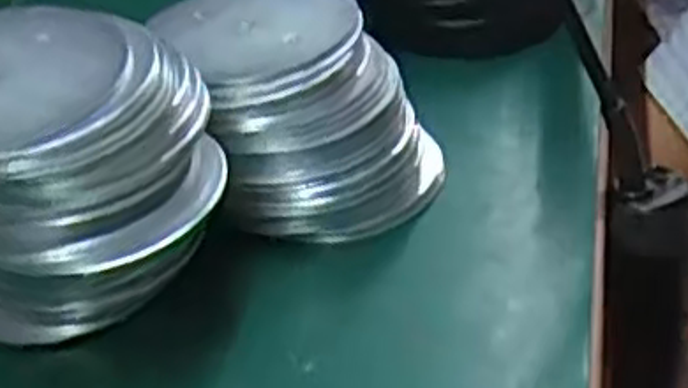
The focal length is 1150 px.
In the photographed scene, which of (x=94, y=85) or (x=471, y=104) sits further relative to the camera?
(x=471, y=104)

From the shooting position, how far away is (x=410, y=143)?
1.548ft

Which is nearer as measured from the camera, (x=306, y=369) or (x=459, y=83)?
(x=306, y=369)

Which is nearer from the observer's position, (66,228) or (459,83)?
(66,228)

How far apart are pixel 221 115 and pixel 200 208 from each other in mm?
54

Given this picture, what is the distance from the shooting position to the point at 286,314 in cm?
42.9

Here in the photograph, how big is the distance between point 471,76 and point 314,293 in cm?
17.3

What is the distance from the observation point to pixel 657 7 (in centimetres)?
118.9

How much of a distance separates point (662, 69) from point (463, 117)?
56.0 centimetres

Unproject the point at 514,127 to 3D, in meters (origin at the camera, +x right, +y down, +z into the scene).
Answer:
(0.078, -0.030, 0.527)

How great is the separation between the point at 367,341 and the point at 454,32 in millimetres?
213

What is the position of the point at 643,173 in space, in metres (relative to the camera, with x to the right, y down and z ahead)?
(0.124, -0.008, 0.475)

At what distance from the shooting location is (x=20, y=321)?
0.434m

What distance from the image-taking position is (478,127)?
20.88 inches

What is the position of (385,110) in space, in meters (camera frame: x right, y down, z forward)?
(0.017, -0.034, 0.467)

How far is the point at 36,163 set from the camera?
0.368m

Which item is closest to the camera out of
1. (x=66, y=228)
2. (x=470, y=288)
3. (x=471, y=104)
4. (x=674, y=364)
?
(x=66, y=228)

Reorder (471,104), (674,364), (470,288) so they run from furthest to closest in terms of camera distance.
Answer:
(471,104) → (674,364) → (470,288)

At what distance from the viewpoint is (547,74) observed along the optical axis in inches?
21.84

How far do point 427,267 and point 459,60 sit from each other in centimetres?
16.0

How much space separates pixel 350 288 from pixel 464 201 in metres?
0.067

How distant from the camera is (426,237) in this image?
45.9 centimetres

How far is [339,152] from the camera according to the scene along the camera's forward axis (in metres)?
0.456
